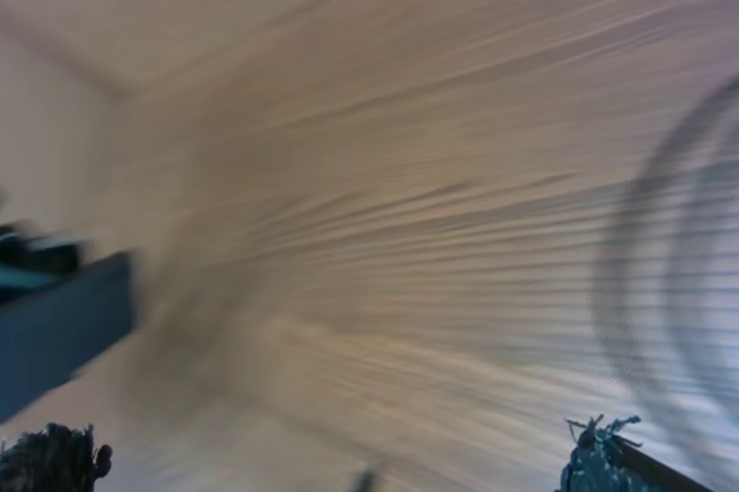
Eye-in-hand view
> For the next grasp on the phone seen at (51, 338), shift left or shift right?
I'm going with left.
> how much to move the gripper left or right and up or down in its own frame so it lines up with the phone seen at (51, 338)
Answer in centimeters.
Move the gripper 19.5 cm left and 11.1 cm down.
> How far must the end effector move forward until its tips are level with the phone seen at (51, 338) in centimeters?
About 21.4 cm, forward only.
